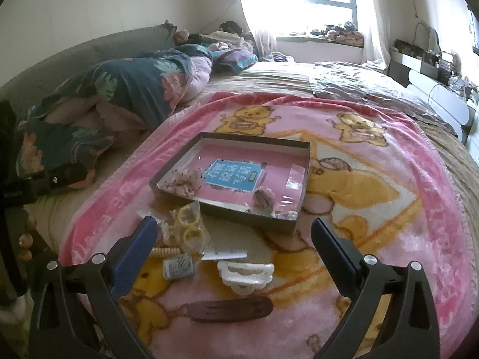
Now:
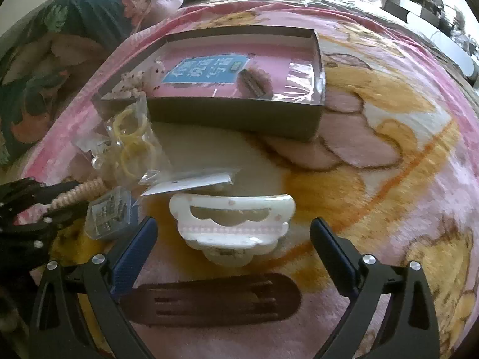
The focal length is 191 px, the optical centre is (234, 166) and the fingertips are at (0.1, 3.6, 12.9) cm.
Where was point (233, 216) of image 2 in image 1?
[247, 271]
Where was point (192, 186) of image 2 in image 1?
[228, 258]
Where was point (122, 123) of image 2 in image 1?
[184, 215]
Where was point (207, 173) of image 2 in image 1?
[234, 251]
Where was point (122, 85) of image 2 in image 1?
[174, 178]
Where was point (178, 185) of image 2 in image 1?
[219, 256]
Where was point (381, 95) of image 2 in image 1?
[350, 195]
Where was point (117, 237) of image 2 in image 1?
[181, 278]
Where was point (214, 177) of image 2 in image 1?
[238, 253]
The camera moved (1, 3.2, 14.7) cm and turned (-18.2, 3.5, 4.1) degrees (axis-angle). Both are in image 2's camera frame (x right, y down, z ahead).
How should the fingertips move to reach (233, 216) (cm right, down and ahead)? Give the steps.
Match in image 1: (247, 271)
Lens distortion: too large to triangulate
Depth by eye ≈ 10.8 cm
Right of the camera = (x − centre x) × depth ÷ focal length = (233 − 234) × 10.8 ÷ 191 = -0.1 cm
Down from the camera = (y − centre y) × depth ÷ focal length = (216 − 166) × 10.8 ÷ 191 = 2.8 cm
From the fingertips = (right, down, depth) − fingertips = (-0.1, 2.8, 10.8) − (0.1, 3.6, 12.9) = (-0.2, -0.8, -2.1) cm
Between the fingers? maybe
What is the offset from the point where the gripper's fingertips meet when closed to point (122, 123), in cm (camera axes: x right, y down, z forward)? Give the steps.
Match in image 1: (184, 215)
Lens distortion: too large to triangulate
Depth by eye ≈ 15.6 cm
Right of the camera ≈ -10.6 cm
Down from the camera ≈ -4.1 cm
From the fingertips = (right, down, depth) − fingertips = (-10.6, -4.1, 15.6) − (0.1, 3.6, 12.9) = (-10.7, -7.7, 2.7) cm
Between the fingers? no
